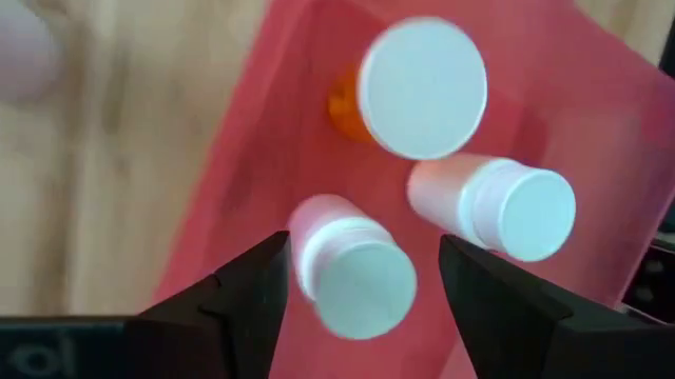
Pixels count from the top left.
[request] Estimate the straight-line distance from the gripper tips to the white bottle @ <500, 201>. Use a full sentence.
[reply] Right now, the white bottle @ <500, 201> is 5.4 centimetres from the gripper tips.
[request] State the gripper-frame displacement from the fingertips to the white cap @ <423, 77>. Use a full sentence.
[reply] In gripper coordinates, the offset from the fingertips to the white cap @ <423, 77> is 1.7 centimetres to the right, 5.3 centimetres up and 2.2 centimetres forward.
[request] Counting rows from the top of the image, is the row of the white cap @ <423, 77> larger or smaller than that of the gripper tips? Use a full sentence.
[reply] The row number is smaller for the white cap @ <423, 77>.
